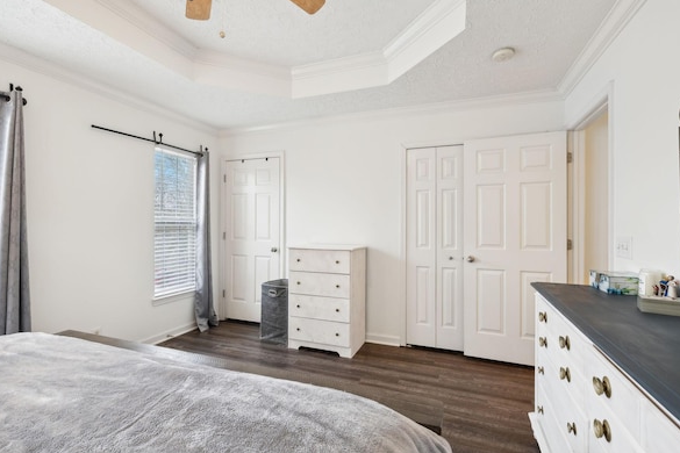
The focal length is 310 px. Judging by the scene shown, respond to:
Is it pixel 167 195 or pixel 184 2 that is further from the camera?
pixel 167 195

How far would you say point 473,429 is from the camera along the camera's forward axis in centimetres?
188

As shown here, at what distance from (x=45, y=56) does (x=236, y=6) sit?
4.84ft

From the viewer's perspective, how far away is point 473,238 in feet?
9.43

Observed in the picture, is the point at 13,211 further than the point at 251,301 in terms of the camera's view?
No

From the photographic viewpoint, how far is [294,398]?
939 millimetres

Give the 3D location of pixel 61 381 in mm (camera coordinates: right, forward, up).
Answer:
(-947, 1051, -528)

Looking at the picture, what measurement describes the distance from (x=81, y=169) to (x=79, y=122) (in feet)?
1.24

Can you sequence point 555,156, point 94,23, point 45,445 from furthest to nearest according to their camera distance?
point 555,156 → point 94,23 → point 45,445

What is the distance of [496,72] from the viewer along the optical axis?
2447mm

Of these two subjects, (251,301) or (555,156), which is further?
(251,301)

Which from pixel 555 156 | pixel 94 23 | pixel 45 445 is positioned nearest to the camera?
pixel 45 445

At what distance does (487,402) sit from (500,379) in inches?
16.6

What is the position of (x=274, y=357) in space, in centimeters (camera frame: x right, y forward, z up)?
(-61, 290, -123)

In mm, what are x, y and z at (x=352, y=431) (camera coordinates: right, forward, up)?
(34, 792, -530)

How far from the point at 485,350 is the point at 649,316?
1918 mm

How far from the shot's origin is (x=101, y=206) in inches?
108

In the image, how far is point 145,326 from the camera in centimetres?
309

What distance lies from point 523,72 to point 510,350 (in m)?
2.34

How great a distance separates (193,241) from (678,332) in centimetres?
391

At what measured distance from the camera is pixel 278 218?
374 cm

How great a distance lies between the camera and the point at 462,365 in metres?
2.73

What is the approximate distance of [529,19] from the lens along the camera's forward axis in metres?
1.81
